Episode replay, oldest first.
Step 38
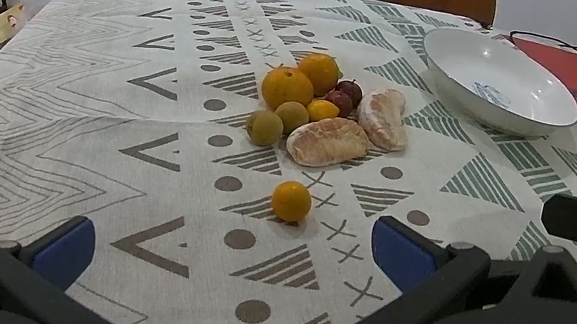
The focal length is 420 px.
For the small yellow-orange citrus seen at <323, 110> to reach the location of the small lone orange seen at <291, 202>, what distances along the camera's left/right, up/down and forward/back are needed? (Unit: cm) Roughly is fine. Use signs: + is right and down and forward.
-4, 6, -8
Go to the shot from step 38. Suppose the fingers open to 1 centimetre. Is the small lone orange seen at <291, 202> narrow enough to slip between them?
No.
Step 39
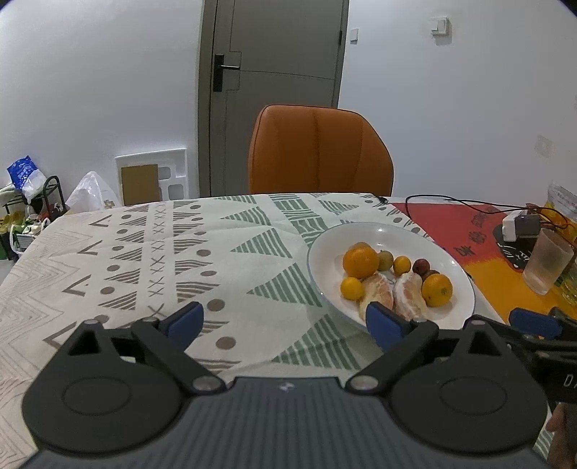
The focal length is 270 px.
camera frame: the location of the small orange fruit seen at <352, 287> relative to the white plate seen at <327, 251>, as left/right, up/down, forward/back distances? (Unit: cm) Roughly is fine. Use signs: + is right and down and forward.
2, 4, -5
